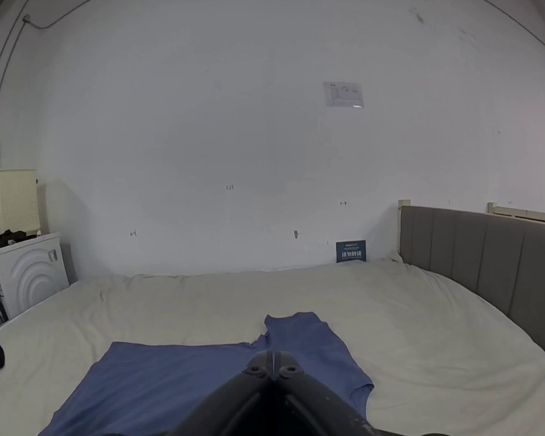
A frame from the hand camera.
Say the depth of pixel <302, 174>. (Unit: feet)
Roughly 4.1 feet

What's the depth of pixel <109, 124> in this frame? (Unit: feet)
Roughly 4.1 feet

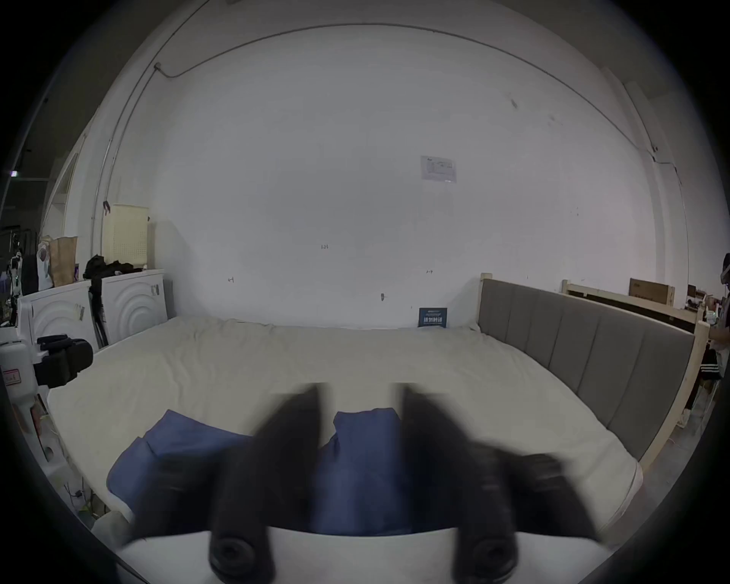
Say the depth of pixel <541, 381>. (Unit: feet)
Roughly 1.6 feet

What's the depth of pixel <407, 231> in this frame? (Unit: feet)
Roughly 3.9 feet

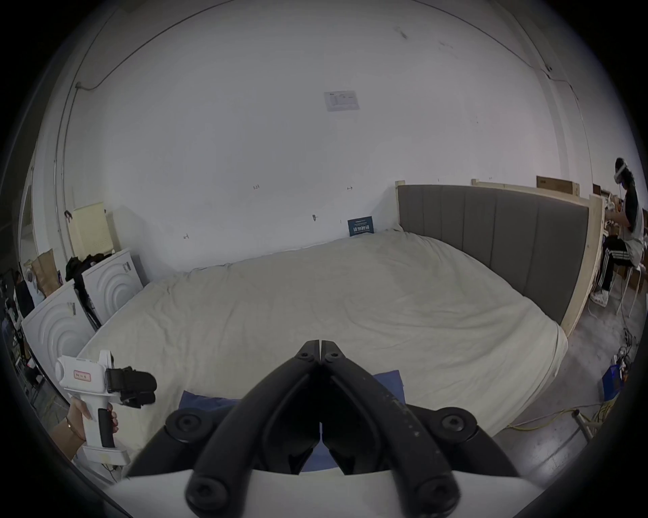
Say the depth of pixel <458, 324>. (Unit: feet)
Roughly 1.2 feet

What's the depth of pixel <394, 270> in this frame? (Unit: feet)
Roughly 2.3 feet

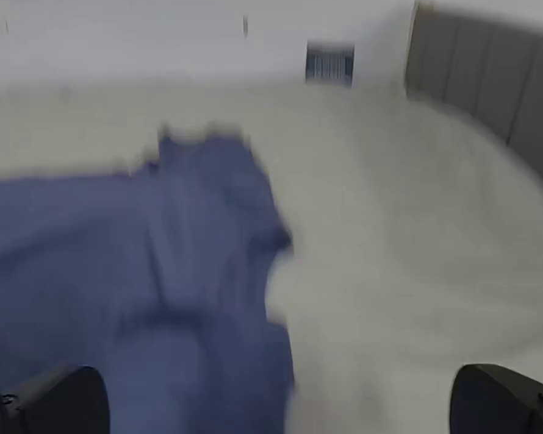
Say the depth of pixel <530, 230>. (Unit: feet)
Roughly 1.4 feet

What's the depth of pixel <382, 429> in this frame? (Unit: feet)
Roughly 0.8 feet

